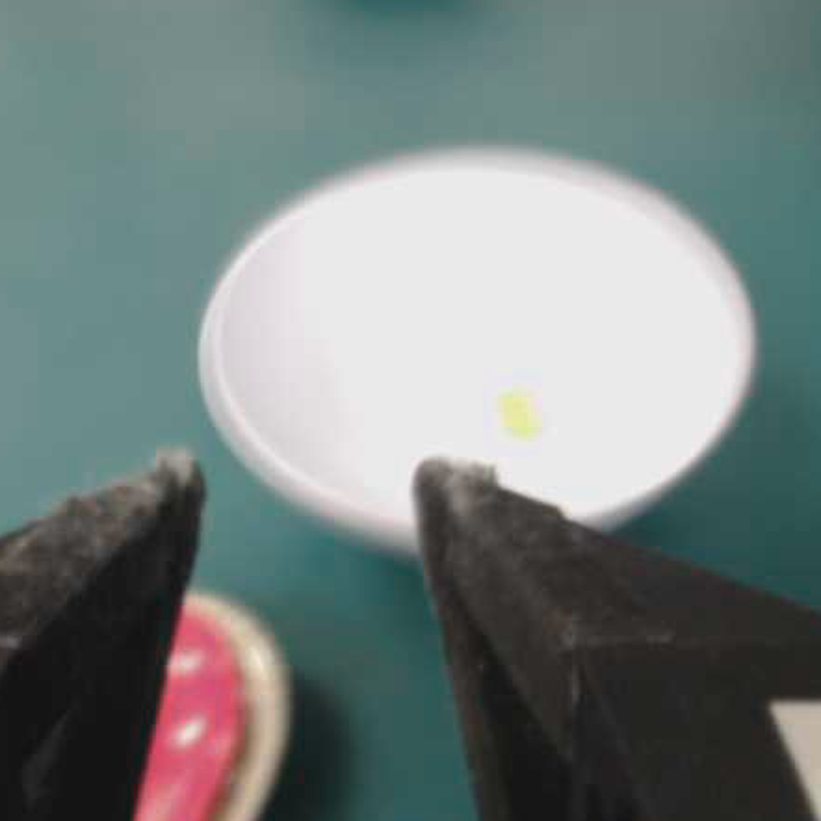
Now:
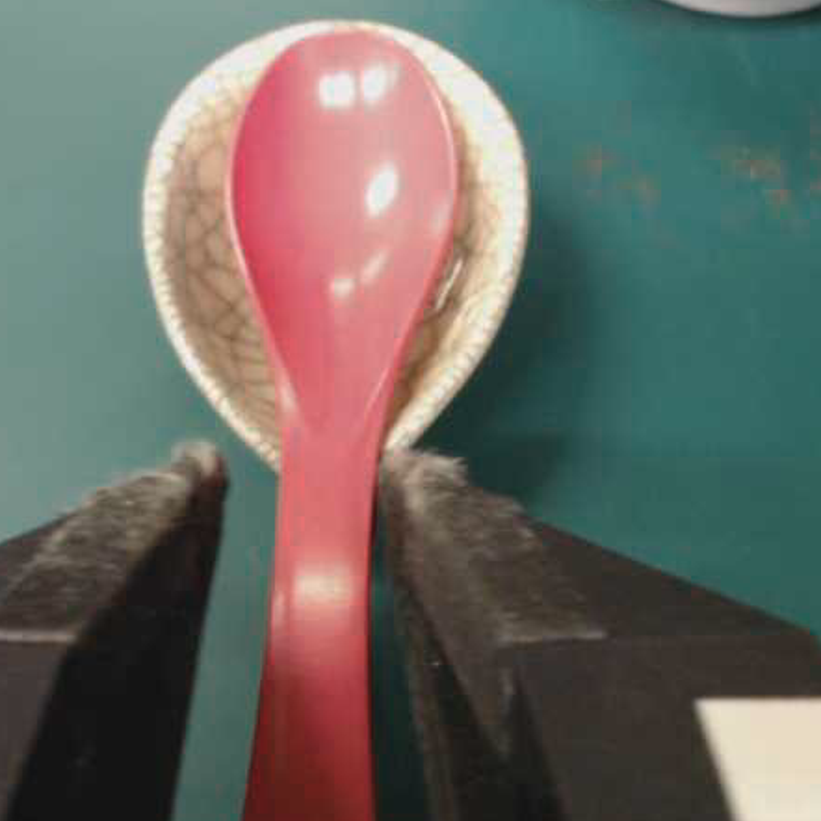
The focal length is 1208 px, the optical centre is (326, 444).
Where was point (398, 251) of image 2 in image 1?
[193, 767]
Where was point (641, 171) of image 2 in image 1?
[390, 677]
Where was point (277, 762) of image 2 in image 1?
out of view
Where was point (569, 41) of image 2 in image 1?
[355, 572]
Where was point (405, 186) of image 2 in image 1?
[204, 718]
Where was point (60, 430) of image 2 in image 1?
out of view
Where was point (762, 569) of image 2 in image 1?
out of view
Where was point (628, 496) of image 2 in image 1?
out of view
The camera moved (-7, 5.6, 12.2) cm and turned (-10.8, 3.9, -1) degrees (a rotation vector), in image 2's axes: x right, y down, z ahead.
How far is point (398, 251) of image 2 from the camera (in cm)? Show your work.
Same point in image 1: (193, 767)
Lens distortion: small
Without the rotation = (193, 767) rotated by (10.8, -3.9, 1) degrees = (111, 531)
Parallax in x = 111 - 398 = -287 px
Pixels from centre = 111 - 326 = -215 px
Depth = (focal length × move right - pixels from centre × move ahead) / parallax = (1208 × (-7) - (-215) × 12.2) / (-287) = (-8456 - (-2623)) / (-287) = -5833 / (-287) = 20.3 cm
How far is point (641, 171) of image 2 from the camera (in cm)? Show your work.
Same point in image 1: (390, 677)
Lens distortion: small
Without the rotation = (390, 677) rotated by (10.8, -3.9, 1) degrees = (305, 447)
Parallax in x = 305 - 641 = -336 px
Pixels from centre = 305 - 326 = -21 px
Depth = (focal length × move right - pixels from centre × move ahead) / parallax = (1208 × (-7) - (-21) × 12.2) / (-336) = (-8456 - (-256.2)) / (-336) = -8199.8 / (-336) = 24.4 cm
